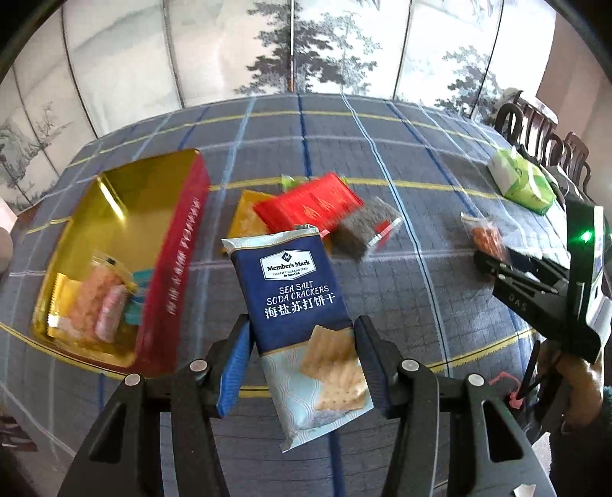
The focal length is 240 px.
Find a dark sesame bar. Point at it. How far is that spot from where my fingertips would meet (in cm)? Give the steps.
Where the fingertips would meet: pixel (304, 321), depth ≈ 13.1 cm
Dark sesame bar: pixel (363, 229), depth ≈ 19.7 cm
Forward = object depth - fingertip depth = 19.7 - 13.1 = 6.6 cm
Right of the fingertips ≈ 5.1 cm
Down from the fingertips ≈ -6.1 cm
Distance = √(forward² + right² + down²) = √(6.6² + 5.1² + (-6.1)²) = 10.3 cm
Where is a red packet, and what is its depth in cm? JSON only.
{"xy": [310, 206], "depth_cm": 20.8}
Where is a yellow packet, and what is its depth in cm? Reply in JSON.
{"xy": [245, 221], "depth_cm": 21.7}
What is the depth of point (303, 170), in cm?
27.9
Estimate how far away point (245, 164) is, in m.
0.286
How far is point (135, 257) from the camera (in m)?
0.207
